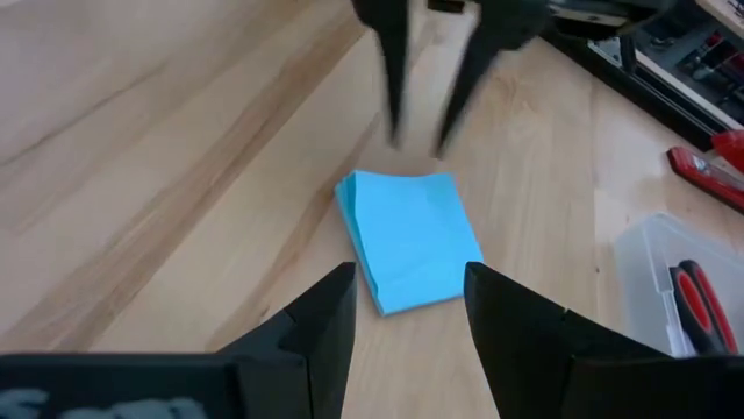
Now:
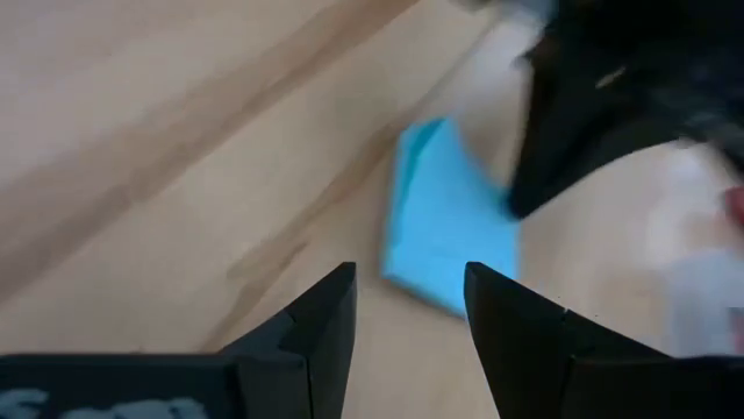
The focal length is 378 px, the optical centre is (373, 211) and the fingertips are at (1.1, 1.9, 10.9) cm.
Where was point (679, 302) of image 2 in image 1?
[631, 274]
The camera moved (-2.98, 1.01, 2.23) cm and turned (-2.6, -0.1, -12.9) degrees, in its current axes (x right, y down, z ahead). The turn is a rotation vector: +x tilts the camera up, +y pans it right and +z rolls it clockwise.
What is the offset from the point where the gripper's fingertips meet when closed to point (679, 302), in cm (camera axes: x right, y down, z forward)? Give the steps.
In image 1: (631, 274)
Lens distortion: small
With the camera's turn undone = (631, 274) rotated by (2.6, 0.1, 12.9) degrees = (611, 312)
Disparity in x = 611 - 679 = -68 px
Pixels from centre = 611 - 373 = 238 px
Depth = (focal length · move right - pixels from centre · move ahead) / disparity = (378 · (-2.98) - 238 · 2.23) / (-68) = (-1126.44 - 530.74) / (-68) = -1657.18 / (-68) = 24.4 cm
Right of the camera ≈ 20.0 cm
Down from the camera ≈ 5.9 cm
From the fingertips = (right, down, depth) - fingertips = (20.0, 5.9, 24.4) - (1.1, 1.9, 10.9) = (18.9, 4.0, 13.5) cm
Would the fingertips close on that exact spot? no
